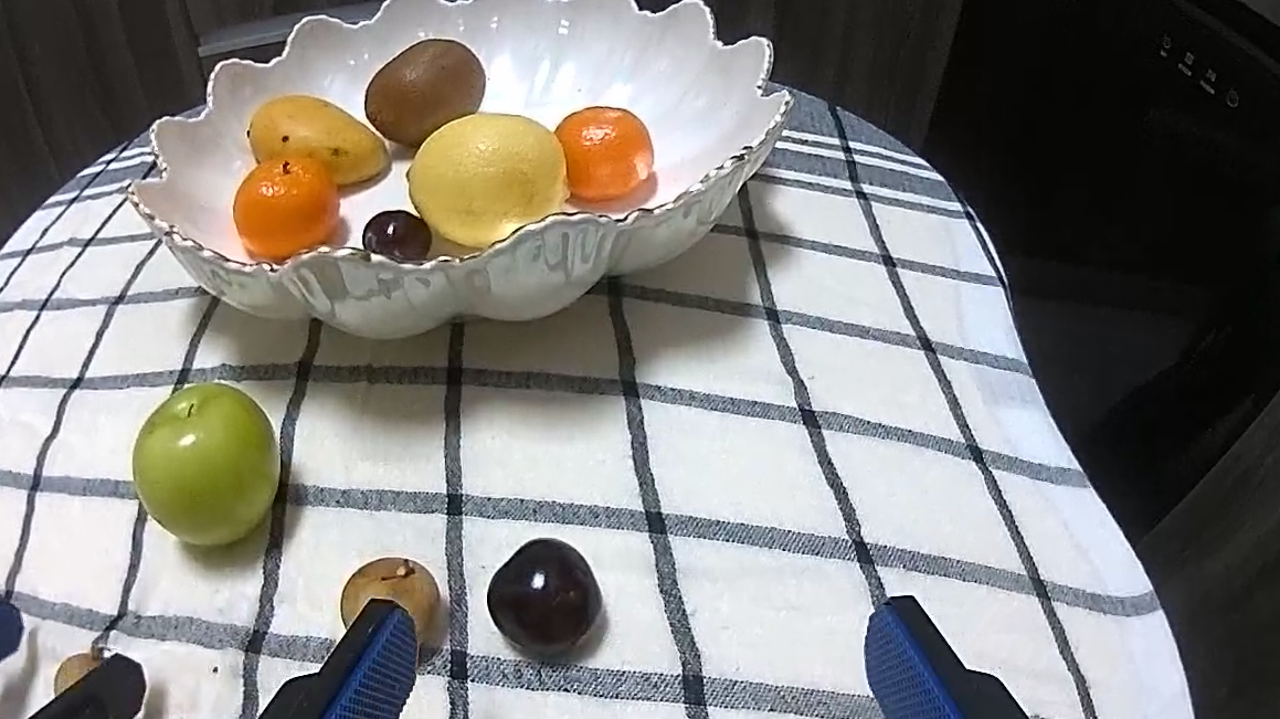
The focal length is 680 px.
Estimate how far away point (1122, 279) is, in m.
0.43
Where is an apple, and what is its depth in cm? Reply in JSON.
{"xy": [205, 462], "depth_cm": 16.0}
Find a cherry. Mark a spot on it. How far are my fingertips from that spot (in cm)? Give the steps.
Where the fingertips would meet: pixel (645, 608), depth ≈ 12.9 cm
Cherry: pixel (542, 596), depth ≈ 16.2 cm
Forward = object depth - fingertip depth = 16.2 - 12.9 = 3.3 cm
Right of the fingertips ≈ -2.5 cm
Down from the fingertips ≈ 0.7 cm
Straight-line distance = √(forward² + right² + down²) = √(3.3² + (-2.5)² + 0.7²) = 4.2 cm
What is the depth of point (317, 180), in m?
0.25
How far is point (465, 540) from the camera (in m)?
0.20
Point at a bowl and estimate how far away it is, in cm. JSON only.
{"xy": [719, 180], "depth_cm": 19.8}
